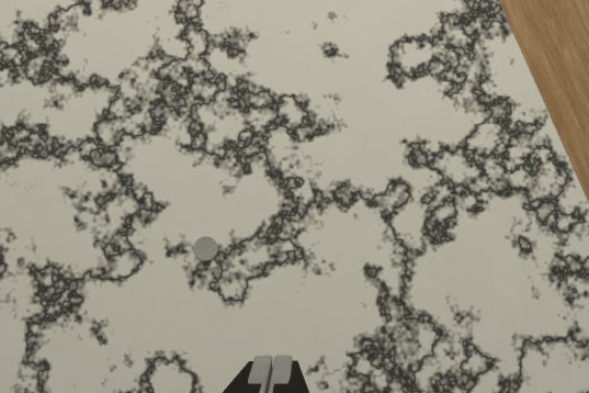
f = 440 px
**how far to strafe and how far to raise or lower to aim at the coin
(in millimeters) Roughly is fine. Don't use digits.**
Eighty millimetres to the left, then nineteen millimetres up.

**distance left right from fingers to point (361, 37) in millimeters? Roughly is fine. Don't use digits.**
Sixty-four millimetres to the right.

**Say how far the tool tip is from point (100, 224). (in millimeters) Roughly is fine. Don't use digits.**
Three hundred fifteen millimetres.

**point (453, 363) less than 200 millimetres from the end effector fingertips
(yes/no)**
No.

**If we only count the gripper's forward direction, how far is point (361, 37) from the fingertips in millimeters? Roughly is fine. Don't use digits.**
Two hundred seventy-five millimetres.

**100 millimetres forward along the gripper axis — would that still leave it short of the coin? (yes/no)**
Yes.

